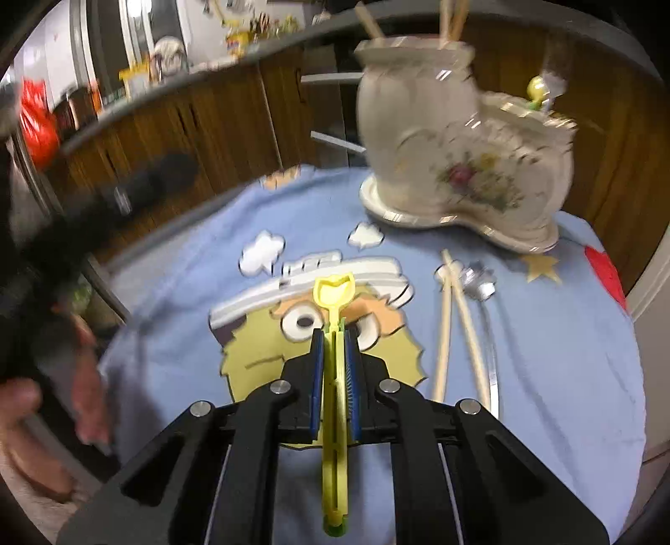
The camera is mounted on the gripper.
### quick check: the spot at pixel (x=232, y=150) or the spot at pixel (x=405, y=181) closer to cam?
spot at pixel (x=405, y=181)

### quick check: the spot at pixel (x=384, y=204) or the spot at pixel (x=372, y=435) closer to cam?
spot at pixel (x=372, y=435)

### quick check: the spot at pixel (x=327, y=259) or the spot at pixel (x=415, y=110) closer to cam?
spot at pixel (x=415, y=110)

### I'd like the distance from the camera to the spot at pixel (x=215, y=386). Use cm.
13.5

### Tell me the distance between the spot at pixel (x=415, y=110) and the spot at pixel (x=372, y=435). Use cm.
16.3

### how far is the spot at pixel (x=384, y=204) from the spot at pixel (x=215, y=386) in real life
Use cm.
18.3

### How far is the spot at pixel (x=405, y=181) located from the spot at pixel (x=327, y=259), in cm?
8.3

